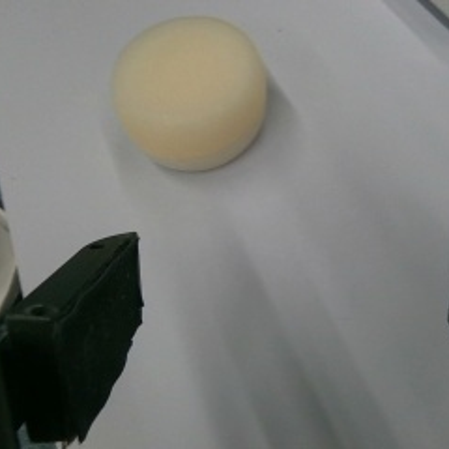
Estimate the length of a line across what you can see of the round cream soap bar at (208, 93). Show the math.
Physical size: about 6.1 cm
Endpoints: (115, 93), (266, 93)
Size in the image = 266 - 115 = 151 px
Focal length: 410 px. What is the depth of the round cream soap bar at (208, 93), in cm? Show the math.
Depth = focal length * physical size / size in the image = 410 * 6.1 / 151 = 16.6 cm
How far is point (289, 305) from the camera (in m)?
0.153
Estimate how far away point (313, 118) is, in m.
0.188
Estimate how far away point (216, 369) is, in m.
0.146
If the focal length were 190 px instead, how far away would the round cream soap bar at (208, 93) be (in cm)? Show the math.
Depth = focal length * physical size / size in the image = 190 * 6.1 / 151 = 7.7 cm
